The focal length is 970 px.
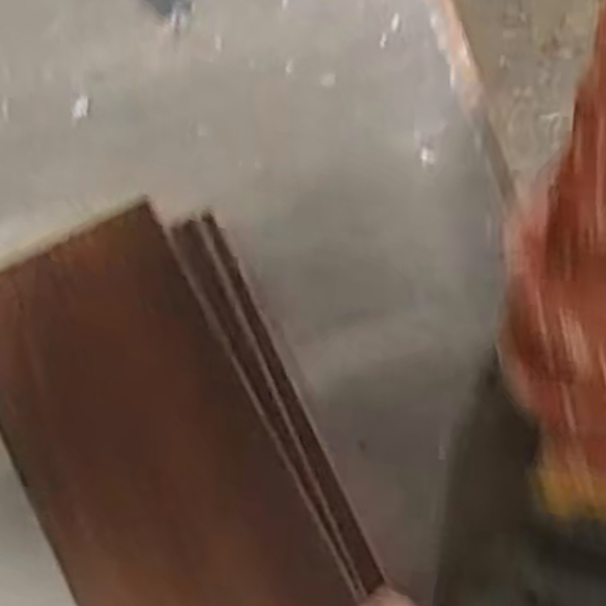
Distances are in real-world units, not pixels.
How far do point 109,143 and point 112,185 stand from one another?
20 millimetres

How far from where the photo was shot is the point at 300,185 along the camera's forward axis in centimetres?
42.3

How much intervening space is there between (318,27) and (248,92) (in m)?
0.047

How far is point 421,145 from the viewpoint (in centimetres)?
42.4

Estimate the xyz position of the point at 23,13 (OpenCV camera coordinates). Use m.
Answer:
(-0.126, -0.131, 0.475)

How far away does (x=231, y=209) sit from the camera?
42.4 cm

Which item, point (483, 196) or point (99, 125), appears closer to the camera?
point (483, 196)

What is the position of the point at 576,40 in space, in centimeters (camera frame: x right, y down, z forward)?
(40.1, -38.2, 142.5)

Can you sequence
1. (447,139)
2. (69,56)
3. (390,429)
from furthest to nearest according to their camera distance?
1. (69,56)
2. (447,139)
3. (390,429)

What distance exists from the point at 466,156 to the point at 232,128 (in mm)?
103

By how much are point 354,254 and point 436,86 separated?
8.7 centimetres

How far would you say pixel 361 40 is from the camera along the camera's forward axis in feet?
1.494

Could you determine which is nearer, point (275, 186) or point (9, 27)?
point (275, 186)

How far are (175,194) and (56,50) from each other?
9.4 centimetres

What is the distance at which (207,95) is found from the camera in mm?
446

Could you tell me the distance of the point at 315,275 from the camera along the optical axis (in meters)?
0.410

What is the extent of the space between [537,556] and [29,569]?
188 mm

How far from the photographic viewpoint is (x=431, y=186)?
0.414 metres

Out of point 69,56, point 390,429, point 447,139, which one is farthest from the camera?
point 69,56

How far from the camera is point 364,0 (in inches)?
18.25

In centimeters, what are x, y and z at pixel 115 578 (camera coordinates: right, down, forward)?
(-6.0, 8.9, 31.2)

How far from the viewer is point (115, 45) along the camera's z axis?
1.516ft

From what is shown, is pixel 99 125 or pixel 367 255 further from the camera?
pixel 99 125
